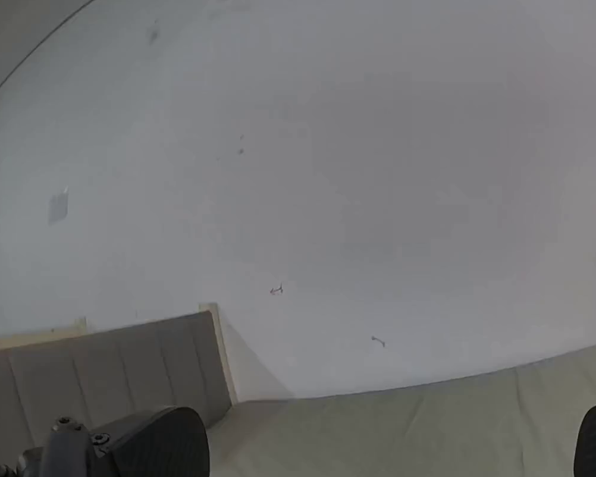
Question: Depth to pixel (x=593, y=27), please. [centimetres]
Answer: 84.0 cm

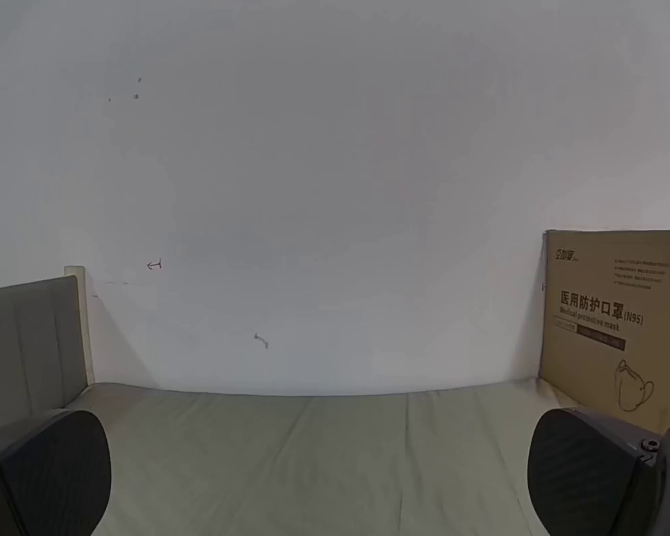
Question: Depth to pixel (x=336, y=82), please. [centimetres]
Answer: 106.7 cm

